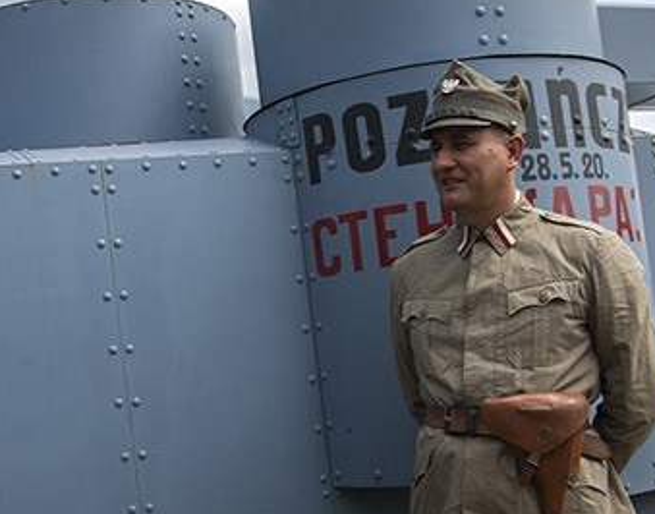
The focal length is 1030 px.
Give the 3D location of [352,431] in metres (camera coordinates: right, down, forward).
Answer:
(0.07, 0.48, 2.82)

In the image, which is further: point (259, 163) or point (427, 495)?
point (259, 163)

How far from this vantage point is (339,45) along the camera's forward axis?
2912mm

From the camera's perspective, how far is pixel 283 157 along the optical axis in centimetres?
294

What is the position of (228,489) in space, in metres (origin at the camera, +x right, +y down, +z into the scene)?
(-0.26, 0.62, 2.71)

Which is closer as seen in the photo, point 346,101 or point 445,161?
point 445,161

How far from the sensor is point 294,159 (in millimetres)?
2939

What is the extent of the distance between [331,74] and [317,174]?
0.92 feet

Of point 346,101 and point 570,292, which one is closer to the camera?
point 570,292

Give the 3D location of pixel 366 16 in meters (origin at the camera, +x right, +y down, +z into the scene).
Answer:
(0.10, -0.65, 2.89)

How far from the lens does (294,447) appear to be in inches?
111

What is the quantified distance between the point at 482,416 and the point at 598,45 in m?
1.37

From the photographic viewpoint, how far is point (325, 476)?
285 centimetres

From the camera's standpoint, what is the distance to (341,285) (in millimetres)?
2842

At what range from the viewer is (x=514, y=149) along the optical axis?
97.6 inches

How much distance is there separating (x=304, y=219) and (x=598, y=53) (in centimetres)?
101

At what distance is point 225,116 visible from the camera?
3771mm

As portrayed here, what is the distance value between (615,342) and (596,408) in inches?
14.8

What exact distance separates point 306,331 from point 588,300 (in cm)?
83

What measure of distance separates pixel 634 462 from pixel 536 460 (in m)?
1.08

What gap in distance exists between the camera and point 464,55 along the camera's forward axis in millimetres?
2876
